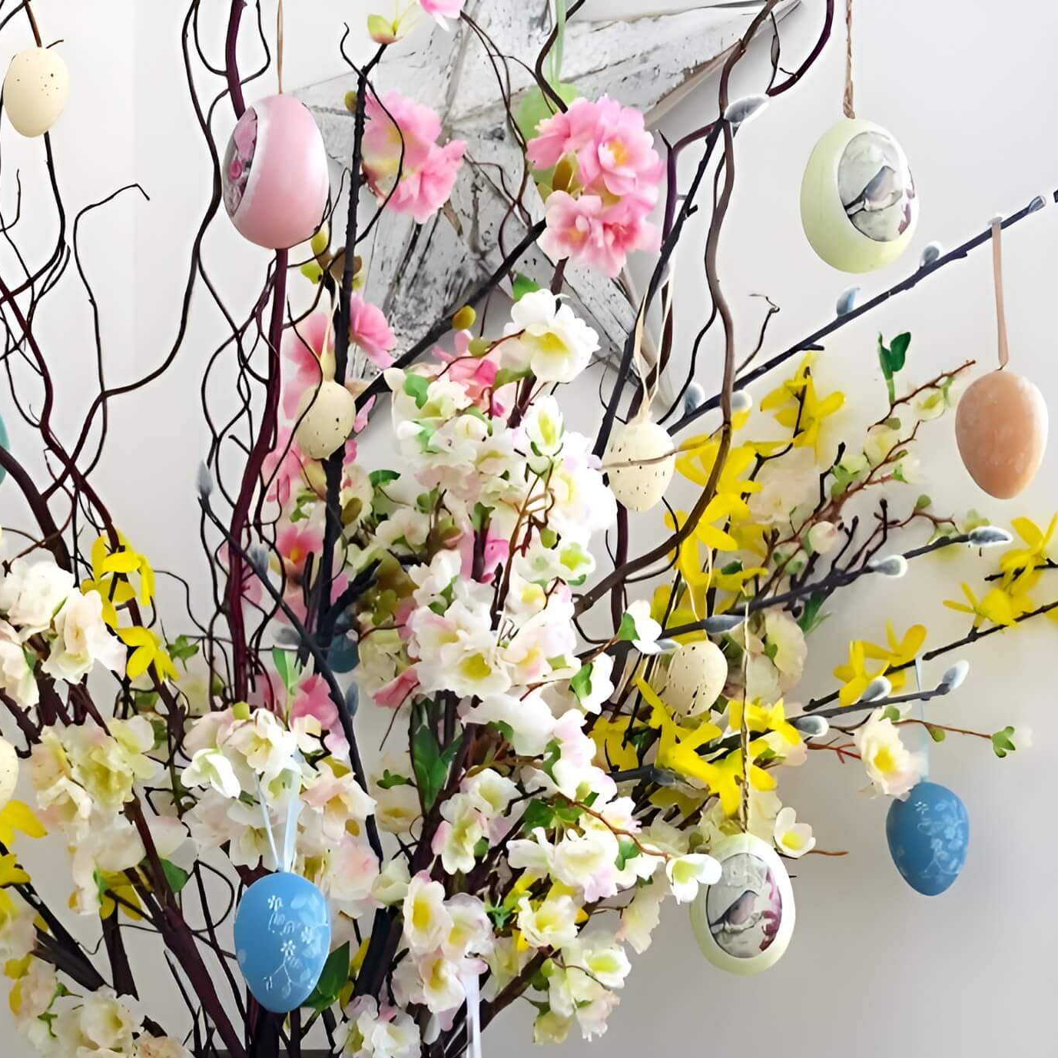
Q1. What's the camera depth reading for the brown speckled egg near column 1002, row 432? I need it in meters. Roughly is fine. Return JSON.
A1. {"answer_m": 1.3}

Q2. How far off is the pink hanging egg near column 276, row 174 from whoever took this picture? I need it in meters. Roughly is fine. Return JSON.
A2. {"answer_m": 1.2}

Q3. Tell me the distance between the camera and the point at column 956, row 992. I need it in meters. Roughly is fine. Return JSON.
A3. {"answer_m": 1.4}

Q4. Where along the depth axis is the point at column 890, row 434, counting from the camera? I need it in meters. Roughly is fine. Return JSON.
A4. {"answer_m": 1.4}

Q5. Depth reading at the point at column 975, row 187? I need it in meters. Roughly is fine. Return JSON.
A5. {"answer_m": 1.4}

